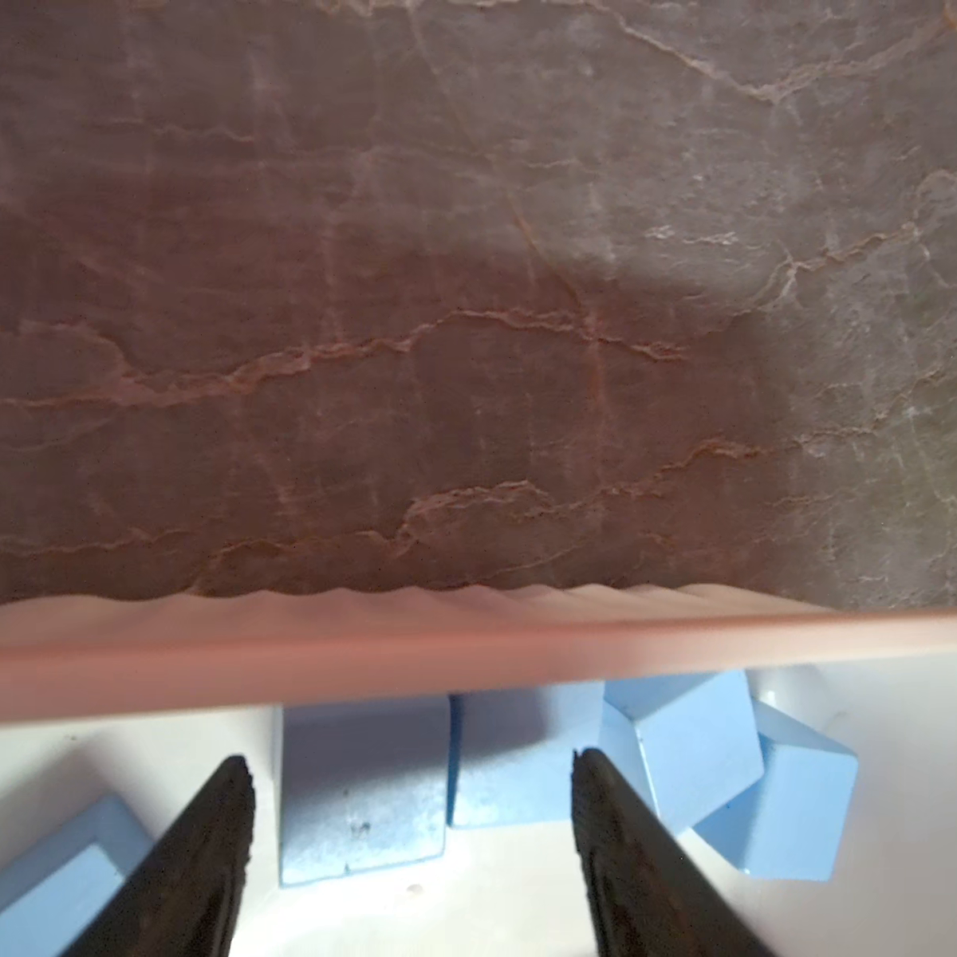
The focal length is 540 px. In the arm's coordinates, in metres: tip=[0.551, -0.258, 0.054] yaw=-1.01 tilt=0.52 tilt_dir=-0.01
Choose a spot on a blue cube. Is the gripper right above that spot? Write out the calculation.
Blue cube: at (778, 829)
Where the gripper would land: (411, 774)
Offset right in the picture ≈ 0.089 m
Offset up in the picture ≈ -0.028 m
Picture right, in the arm's axes = (cos(yaw), sin(yaw)) = (cos(-1.01), sin(-1.01)) = (0.532, -0.847)
Picture up, in the arm's axes = (-sin(yaw), cos(yaw)) = (0.847, 0.532)
Move = offset right × picture right + offset up × picture up = 0.089 × (0.532, -0.847) + (-0.028) × (0.847, 0.532) = (0.024, -0.090) m
Goal = tip + move = (0.551, -0.258) + (0.024, -0.090) = (0.575, -0.348) m
Length of the move = √(0.024² + (-0.090)²) = 0.093 m
Lined up (within 0.02 m)? 0.093 ≥ 0.02, so no
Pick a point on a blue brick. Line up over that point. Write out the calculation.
Blue brick: at (364, 755)
Where the gripper would land: (411, 774)
Offset right in the picture ≈ -0.008 m
Offset up in the picture ≈ 0.005 m
Picture right, in the arm's axes = (cos(yaw), sin(yaw)) = (cos(-1.01), sin(-1.01)) = (0.532, -0.847)
Picture up, in the arm's axes = (-sin(yaw), cos(yaw)) = (0.847, 0.532)
Move = offset right × picture right + offset up × picture up = -0.008 × (0.532, -0.847) + 0.005 × (0.847, 0.532) = (0.000, 0.009) m
Goal = tip + move = (0.551, -0.258) + (0.000, 0.009) = (0.551, -0.249) m
Length of the move = √(0.000² + 0.009²) = 0.009 m
Lined up to begin with (within 0.02 m)? 0.009 < 0.02, so yes
